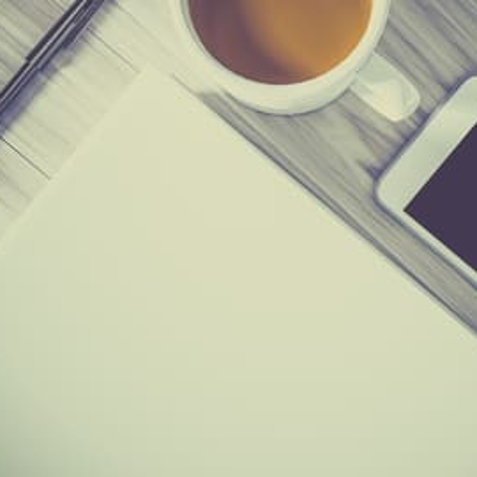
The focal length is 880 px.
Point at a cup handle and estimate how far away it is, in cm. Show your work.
Position in the image: (386, 89)
Opposite edges: (359, 69), (412, 113)
Span in the image = sqrt((412 - 359)^2 + (113 - 69)^2) = 69 px
Physical span ≈ 2.9 cm
Depth = focal length * physical span / span in the image = 880 * 2.9 / 69 = 37.0 cm
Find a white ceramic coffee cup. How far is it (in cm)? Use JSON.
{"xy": [347, 69], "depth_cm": 33.3}
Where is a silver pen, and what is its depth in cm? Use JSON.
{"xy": [29, 71], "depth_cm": 39.9}
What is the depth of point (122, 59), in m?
0.407
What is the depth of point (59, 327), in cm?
35.0
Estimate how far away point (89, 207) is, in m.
0.352
